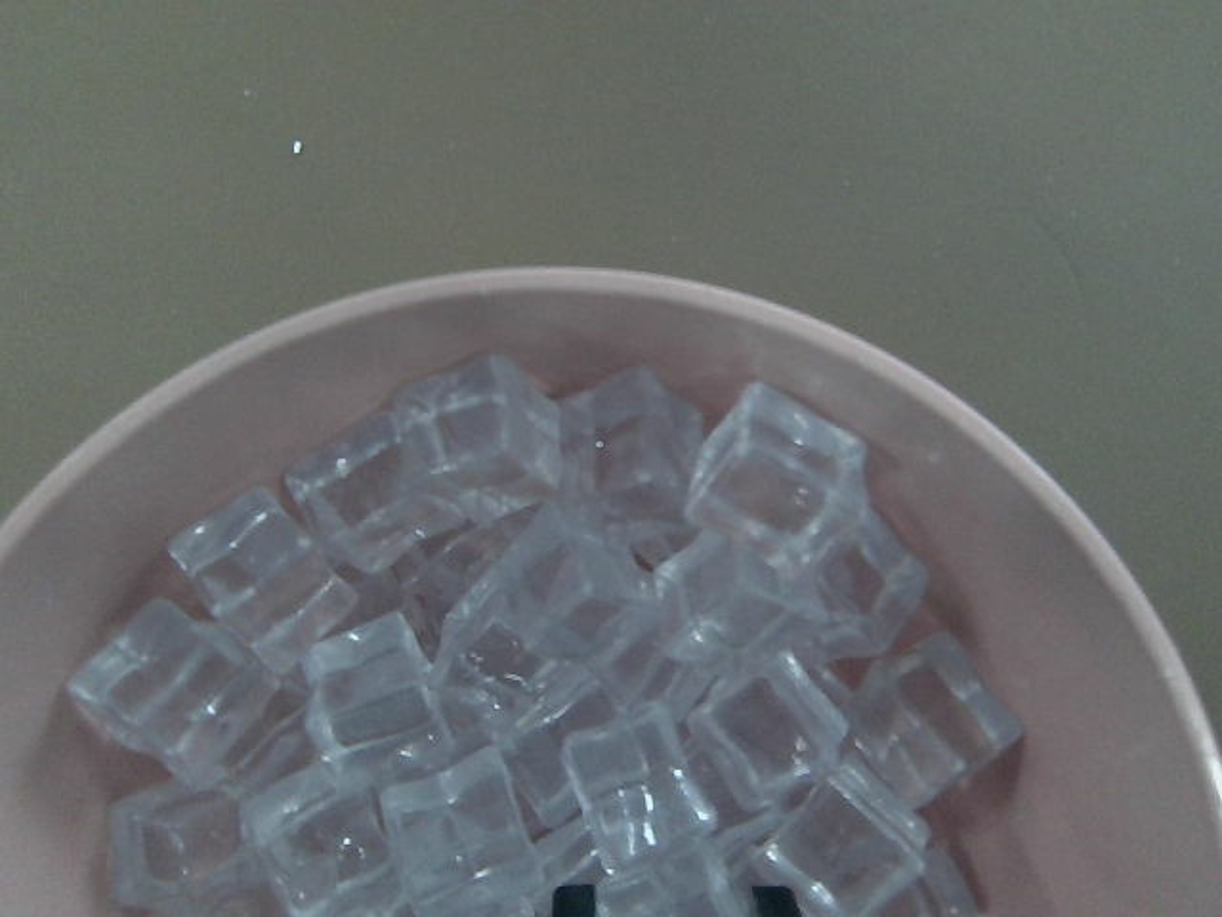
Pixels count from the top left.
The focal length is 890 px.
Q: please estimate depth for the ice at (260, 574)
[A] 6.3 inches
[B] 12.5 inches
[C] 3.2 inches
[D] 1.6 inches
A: A
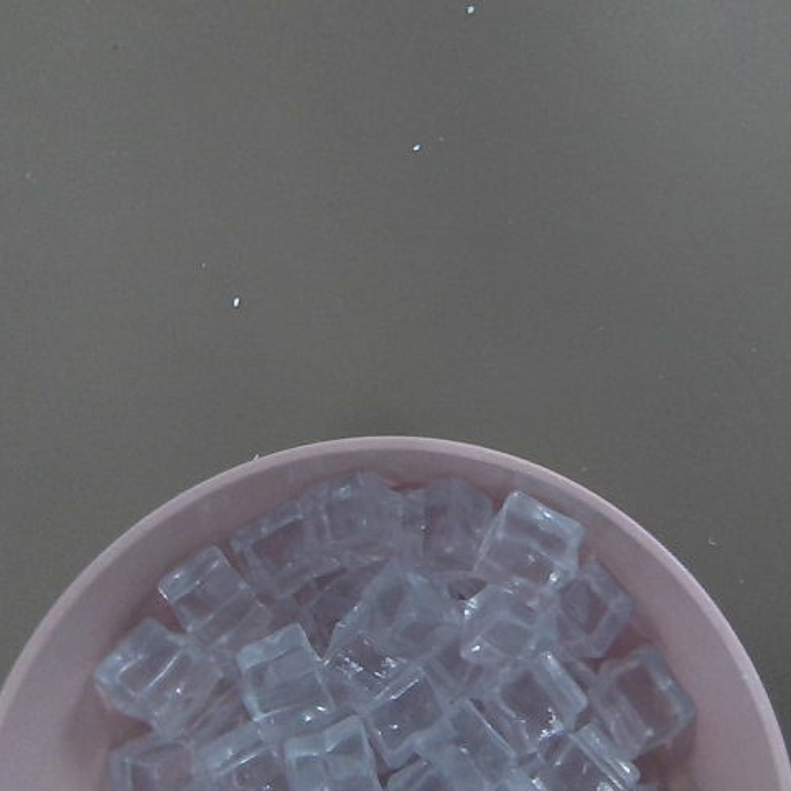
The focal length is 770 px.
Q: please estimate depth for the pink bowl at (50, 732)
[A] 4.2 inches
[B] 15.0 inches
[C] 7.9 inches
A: C
